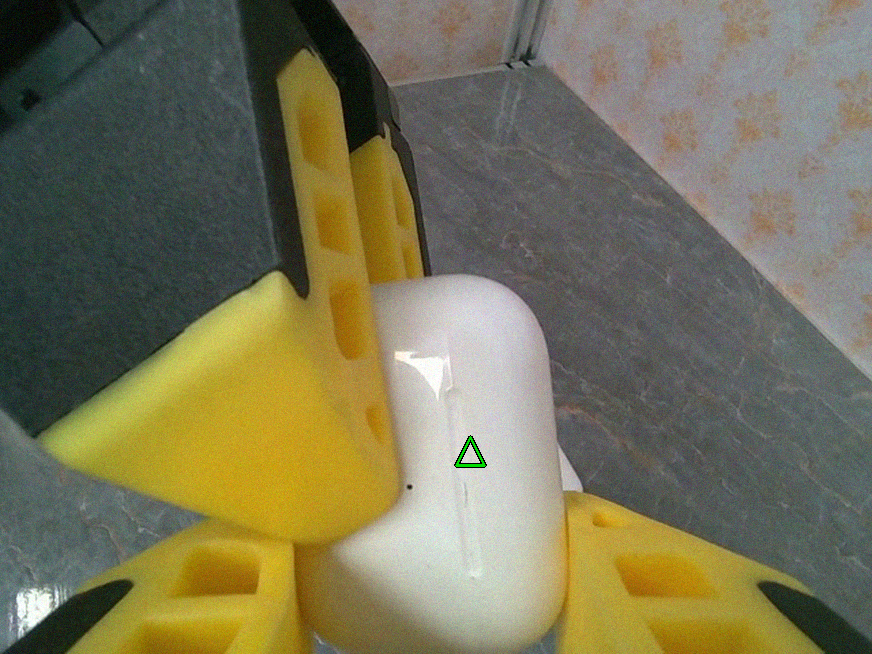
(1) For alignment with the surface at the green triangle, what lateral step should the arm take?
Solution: 0.4 centimeters to the right
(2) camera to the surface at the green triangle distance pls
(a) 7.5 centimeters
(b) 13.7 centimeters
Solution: a
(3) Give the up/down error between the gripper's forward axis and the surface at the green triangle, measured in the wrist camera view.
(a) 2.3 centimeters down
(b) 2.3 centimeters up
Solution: b
